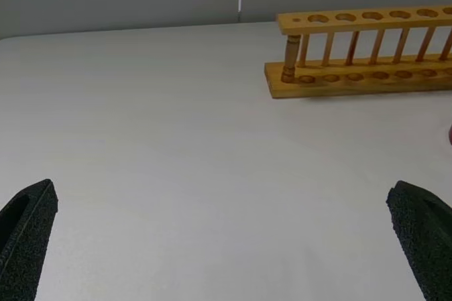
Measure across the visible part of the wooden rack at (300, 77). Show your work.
True size ≈ 7.8 cm
Edge pixels: (368, 10), (373, 92)
Size in the image = √((373 − 368)² + (92 − 10)²) = 82 px
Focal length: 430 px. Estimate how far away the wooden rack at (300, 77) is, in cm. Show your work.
Distance from the camera = focal length × true size ÷ size in the image = 430 × 7.8 ÷ 82 = 40.9 cm
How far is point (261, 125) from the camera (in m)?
0.406
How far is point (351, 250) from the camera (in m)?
0.301
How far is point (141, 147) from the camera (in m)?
0.388
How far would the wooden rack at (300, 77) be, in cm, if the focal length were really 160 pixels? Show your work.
Distance from the camera = focal length × true size ÷ size in the image = 160 × 7.8 ÷ 82 = 15.2 cm
